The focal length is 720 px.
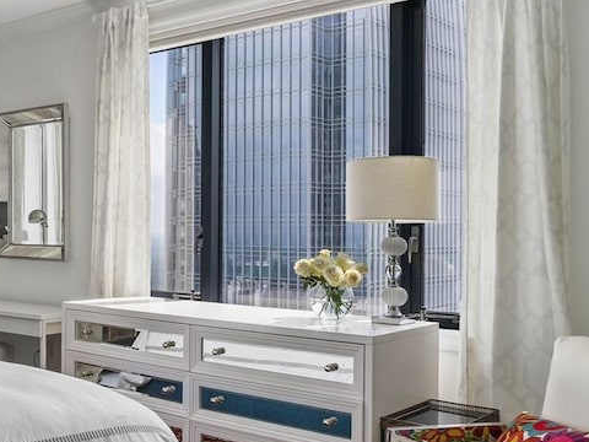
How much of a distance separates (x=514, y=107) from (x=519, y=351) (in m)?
0.94

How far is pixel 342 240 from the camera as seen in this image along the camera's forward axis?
12.0 ft

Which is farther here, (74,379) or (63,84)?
(63,84)

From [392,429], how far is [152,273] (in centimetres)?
237

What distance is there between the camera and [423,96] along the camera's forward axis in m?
3.40

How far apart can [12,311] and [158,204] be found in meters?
1.07

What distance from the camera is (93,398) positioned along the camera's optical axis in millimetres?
1887

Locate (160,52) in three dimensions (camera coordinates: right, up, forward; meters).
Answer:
(-0.82, 1.03, 4.40)

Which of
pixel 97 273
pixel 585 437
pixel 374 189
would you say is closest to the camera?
pixel 585 437

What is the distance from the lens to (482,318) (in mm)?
2892

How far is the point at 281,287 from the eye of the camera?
3.87 metres

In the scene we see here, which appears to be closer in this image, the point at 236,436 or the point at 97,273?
the point at 236,436

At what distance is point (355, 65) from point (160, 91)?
4.51ft

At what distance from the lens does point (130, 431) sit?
5.95 feet

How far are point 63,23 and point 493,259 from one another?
326cm

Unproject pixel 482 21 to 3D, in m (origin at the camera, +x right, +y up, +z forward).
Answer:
(0.76, 0.80, 2.95)

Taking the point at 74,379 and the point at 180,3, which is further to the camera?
the point at 180,3

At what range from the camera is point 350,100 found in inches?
144

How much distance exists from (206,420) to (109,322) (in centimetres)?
80

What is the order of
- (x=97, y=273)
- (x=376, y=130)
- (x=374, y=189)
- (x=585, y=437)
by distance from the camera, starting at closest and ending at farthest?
(x=585, y=437) < (x=374, y=189) < (x=376, y=130) < (x=97, y=273)

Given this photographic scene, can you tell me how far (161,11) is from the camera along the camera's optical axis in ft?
13.7

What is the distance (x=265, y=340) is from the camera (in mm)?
2942

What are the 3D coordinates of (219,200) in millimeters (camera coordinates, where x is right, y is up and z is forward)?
(-433, 116, 4129)
